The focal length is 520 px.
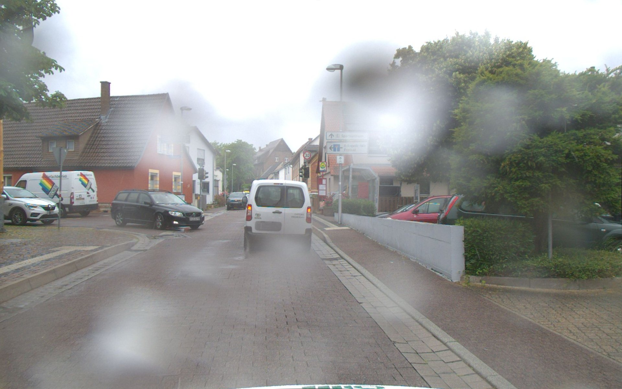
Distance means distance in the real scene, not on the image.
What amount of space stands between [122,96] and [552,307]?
3636cm

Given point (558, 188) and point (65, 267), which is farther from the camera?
point (65, 267)

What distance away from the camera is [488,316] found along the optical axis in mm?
6452

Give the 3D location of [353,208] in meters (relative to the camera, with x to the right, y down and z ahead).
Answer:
(1.59, 0.68, 22.22)

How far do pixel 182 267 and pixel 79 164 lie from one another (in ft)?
89.6

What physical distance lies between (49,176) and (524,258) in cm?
2804

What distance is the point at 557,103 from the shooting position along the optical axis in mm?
8577

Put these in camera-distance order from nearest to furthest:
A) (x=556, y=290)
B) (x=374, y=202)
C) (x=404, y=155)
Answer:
1. (x=556, y=290)
2. (x=404, y=155)
3. (x=374, y=202)

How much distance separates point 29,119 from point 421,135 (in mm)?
16295

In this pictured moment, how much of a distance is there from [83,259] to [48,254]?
2.92 ft

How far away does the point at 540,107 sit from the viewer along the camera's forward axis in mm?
8547

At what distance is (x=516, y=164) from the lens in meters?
8.59

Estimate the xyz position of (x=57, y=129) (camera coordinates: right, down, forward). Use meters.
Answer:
(-17.63, -4.00, 35.64)

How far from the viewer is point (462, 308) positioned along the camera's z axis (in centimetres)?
681

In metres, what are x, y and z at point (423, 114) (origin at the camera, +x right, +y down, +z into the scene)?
(5.20, -3.53, 25.26)

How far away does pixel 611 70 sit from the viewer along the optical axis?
28.7 feet

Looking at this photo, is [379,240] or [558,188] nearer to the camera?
[558,188]

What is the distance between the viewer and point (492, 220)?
28.6 ft

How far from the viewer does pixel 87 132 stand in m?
35.7

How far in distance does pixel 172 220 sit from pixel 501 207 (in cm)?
1367

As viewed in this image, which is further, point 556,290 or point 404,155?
point 404,155

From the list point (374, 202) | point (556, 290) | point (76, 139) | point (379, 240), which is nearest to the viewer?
point (556, 290)

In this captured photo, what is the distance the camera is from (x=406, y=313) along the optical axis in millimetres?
6712
